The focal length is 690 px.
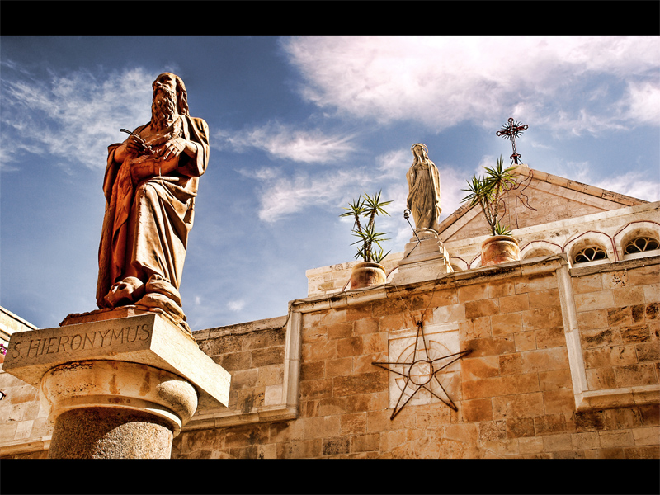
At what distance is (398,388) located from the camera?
320 inches

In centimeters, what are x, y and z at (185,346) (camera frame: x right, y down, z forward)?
(-101, 69, 480)

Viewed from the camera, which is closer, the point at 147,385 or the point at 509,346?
the point at 147,385

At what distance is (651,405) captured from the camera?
6953 mm

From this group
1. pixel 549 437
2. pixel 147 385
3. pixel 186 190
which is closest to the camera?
pixel 147 385

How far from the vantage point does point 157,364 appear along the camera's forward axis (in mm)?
4562

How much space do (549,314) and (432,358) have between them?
4.67ft

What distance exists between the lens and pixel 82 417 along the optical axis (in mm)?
4418

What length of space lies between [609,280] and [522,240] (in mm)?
7165

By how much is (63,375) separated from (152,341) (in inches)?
26.6

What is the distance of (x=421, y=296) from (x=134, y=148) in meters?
4.29

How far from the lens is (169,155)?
553 centimetres

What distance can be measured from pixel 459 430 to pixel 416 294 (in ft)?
5.89

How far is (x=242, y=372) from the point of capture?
9047 millimetres

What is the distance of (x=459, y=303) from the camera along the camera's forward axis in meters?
8.37

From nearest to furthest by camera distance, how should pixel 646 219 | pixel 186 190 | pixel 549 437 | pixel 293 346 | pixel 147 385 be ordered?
pixel 147 385 → pixel 186 190 → pixel 549 437 → pixel 293 346 → pixel 646 219

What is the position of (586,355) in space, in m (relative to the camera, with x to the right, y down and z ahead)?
(2.76, 1.15, 7.39)

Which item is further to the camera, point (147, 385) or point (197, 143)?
point (197, 143)

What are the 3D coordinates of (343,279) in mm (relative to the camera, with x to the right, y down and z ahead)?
(293, 683, 14836)

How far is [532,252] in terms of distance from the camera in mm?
14641

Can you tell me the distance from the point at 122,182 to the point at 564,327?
4966 millimetres

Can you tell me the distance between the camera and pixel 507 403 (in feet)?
24.7

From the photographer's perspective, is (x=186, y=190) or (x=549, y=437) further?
(x=549, y=437)
